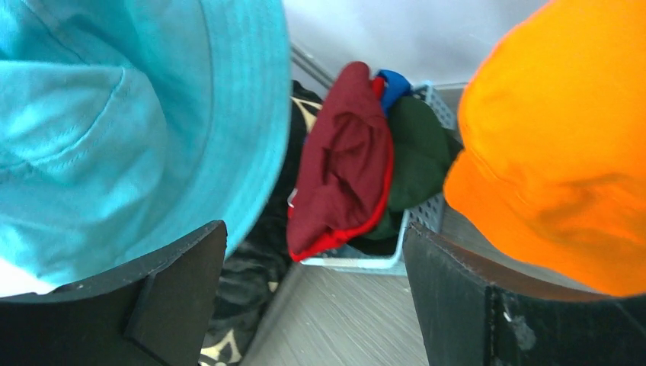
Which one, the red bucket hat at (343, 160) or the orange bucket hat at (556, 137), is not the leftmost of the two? the orange bucket hat
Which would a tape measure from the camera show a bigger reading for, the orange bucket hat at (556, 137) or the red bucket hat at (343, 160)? the red bucket hat
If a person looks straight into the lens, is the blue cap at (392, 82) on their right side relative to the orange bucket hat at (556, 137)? yes
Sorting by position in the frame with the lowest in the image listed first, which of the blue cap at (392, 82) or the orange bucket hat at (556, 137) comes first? the orange bucket hat
